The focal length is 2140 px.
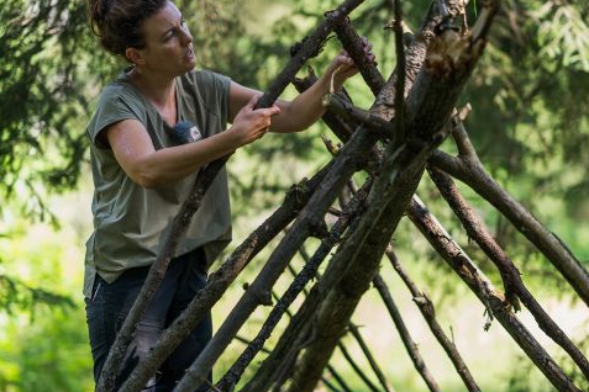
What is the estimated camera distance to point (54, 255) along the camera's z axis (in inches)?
730

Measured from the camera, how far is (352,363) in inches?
278

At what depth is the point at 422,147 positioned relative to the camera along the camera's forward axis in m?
4.35

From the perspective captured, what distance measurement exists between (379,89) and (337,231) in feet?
1.63

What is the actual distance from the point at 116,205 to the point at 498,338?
17.3m

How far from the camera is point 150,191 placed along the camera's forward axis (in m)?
6.15

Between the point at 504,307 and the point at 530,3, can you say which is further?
the point at 530,3

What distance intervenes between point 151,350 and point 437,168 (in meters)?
0.86

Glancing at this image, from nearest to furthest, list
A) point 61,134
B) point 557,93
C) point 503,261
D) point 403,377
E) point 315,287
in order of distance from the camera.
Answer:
point 315,287 → point 503,261 → point 61,134 → point 557,93 → point 403,377

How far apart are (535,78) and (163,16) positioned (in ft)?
23.3

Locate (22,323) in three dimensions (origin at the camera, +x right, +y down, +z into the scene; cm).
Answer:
(-232, 109, 1833)

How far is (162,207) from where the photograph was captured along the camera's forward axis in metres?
6.20

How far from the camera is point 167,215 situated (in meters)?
6.21

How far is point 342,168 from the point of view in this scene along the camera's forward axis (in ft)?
16.1

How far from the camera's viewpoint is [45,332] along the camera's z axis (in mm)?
18017

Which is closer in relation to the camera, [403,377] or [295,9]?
[295,9]

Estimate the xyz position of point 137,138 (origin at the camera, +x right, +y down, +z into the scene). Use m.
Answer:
(-0.42, -0.15, 5.76)

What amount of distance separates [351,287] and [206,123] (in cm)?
223

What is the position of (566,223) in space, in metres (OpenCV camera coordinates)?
(3.87, 0.40, 30.38)

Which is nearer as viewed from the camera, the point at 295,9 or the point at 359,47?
the point at 359,47

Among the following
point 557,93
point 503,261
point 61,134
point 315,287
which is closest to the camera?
point 315,287

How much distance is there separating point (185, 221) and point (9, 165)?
4.38 metres

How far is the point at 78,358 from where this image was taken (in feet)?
57.7
